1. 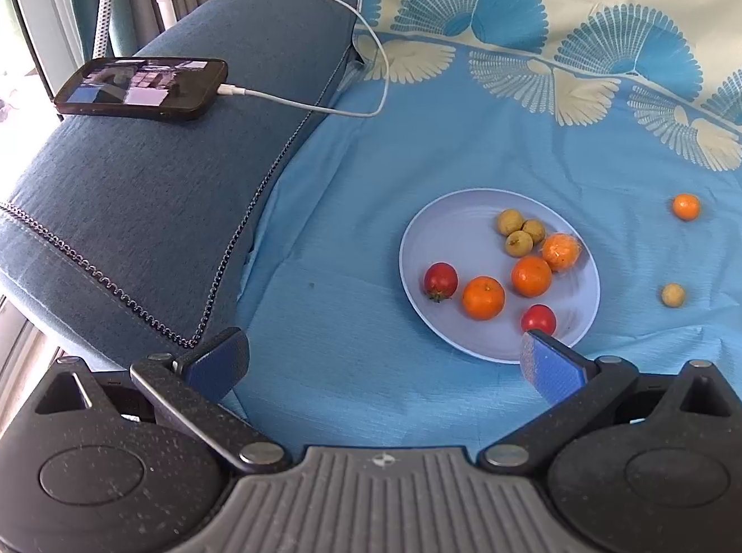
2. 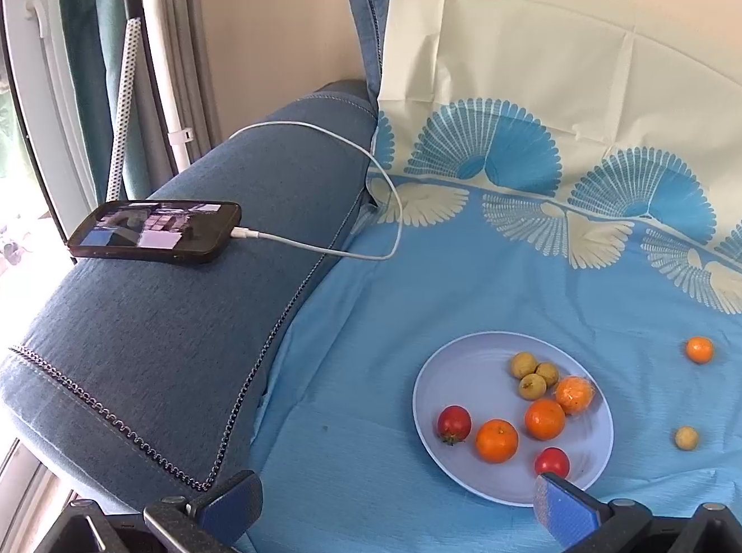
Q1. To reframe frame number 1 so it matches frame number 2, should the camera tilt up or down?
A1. Up.

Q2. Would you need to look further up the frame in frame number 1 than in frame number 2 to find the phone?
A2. Yes.

